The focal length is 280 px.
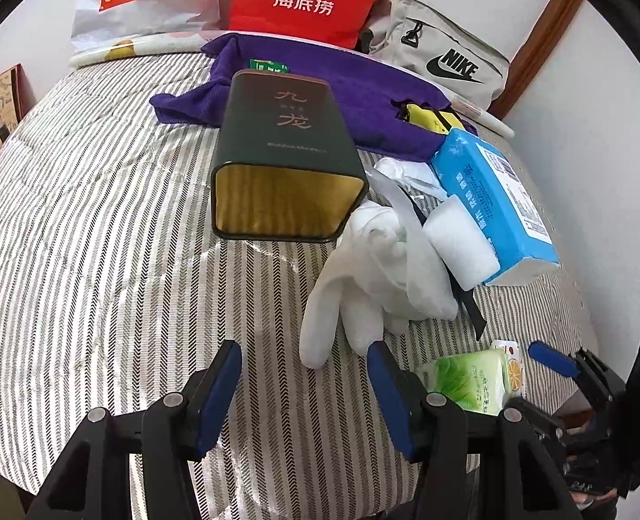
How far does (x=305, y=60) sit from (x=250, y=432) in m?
0.42

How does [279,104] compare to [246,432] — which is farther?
[279,104]

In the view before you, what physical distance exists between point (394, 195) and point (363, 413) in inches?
4.95

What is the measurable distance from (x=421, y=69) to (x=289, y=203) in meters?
0.46

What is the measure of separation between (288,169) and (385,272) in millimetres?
65

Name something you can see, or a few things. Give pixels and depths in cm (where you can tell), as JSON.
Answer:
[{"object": "red paper bag", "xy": [304, 1]}, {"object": "purple towel", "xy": [345, 86], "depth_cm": 31.8}, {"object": "blue tissue pack", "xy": [496, 199], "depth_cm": 19.6}, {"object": "green tissue packet", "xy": [465, 381], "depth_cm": 13.8}, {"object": "grey Nike bag", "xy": [443, 56]}, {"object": "white glove", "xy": [366, 278], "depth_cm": 13.6}]

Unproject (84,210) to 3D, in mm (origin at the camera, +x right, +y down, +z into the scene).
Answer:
(-166, -39, 140)

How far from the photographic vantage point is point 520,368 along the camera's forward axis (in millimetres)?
189

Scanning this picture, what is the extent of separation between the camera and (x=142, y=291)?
132 millimetres

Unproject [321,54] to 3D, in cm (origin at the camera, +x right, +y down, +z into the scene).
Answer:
(0.7, -30.2, 32.1)

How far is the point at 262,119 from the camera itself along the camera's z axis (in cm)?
13.4

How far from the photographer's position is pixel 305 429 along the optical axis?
0.12 meters

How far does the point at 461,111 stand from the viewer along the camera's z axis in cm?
44.6

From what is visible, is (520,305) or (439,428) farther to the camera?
(520,305)

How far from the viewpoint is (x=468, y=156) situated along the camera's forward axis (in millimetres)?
225

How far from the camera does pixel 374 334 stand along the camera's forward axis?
148mm

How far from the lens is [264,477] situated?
0.344 ft

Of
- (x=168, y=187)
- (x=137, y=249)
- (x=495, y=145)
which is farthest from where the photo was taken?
(x=495, y=145)
